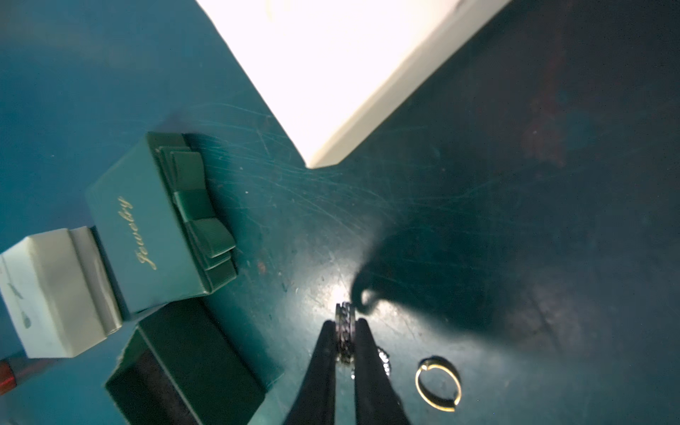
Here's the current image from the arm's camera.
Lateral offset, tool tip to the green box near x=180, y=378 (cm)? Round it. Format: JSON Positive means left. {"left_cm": 9}
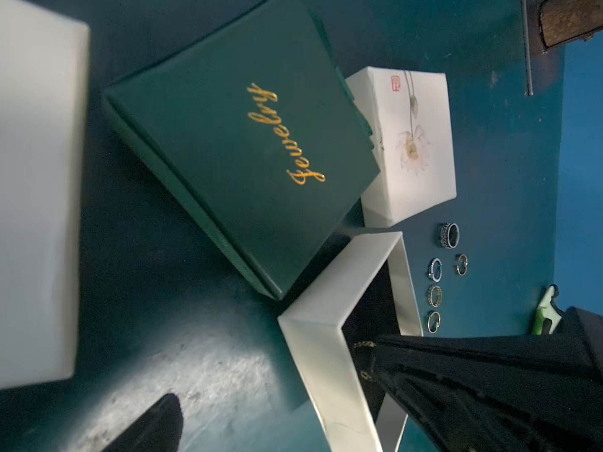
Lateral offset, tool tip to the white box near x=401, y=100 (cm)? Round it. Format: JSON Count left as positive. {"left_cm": -5}
